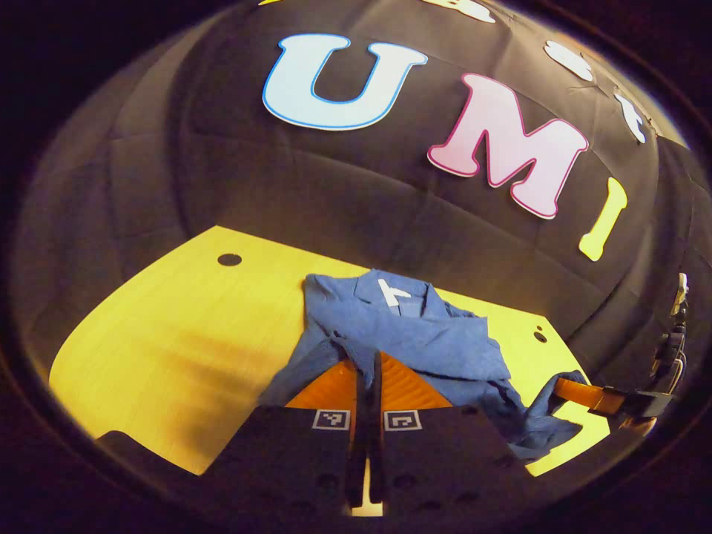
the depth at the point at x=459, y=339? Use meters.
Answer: Looks like 0.39 meters.
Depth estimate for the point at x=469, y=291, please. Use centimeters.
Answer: Roughly 59 centimeters from the viewpoint.
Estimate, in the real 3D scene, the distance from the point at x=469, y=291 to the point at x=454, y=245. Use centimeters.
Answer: Somewhere around 17 centimeters.
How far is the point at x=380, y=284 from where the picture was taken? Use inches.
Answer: Around 21 inches.
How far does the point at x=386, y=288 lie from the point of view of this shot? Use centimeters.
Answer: Close to 52 centimeters.
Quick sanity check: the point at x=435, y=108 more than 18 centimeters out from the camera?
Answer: yes
